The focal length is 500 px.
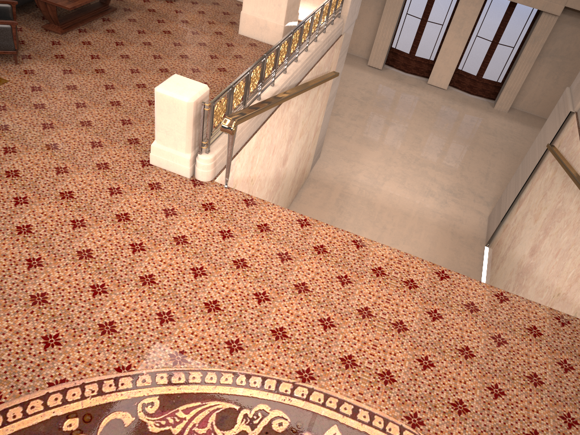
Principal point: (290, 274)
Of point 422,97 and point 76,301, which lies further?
point 422,97

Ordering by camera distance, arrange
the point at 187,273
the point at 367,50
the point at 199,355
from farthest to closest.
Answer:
the point at 367,50, the point at 187,273, the point at 199,355

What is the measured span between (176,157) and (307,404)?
9.04 ft

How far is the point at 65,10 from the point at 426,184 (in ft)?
25.3

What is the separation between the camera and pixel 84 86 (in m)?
5.80

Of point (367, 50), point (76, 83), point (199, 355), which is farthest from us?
point (367, 50)

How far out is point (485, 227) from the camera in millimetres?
10521

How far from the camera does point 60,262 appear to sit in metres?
3.92

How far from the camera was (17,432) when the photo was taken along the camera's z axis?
298 centimetres

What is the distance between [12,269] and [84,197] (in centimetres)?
99

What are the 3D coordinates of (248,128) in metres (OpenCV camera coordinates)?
(-0.46, -1.62, 5.52)

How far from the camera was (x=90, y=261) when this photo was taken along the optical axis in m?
3.99

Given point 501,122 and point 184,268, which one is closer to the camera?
point 184,268

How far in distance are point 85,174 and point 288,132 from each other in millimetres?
3406

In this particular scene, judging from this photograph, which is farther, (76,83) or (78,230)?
(76,83)

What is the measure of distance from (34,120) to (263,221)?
105 inches

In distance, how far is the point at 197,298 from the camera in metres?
3.93

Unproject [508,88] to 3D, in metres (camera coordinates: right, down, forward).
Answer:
(6.27, -5.36, 14.33)

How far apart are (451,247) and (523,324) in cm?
565

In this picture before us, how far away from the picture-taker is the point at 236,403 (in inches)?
133

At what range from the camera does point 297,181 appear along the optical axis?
31.4 ft

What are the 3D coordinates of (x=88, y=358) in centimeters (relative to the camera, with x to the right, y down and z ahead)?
(-137, 57, 339)

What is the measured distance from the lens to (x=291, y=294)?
4142 mm
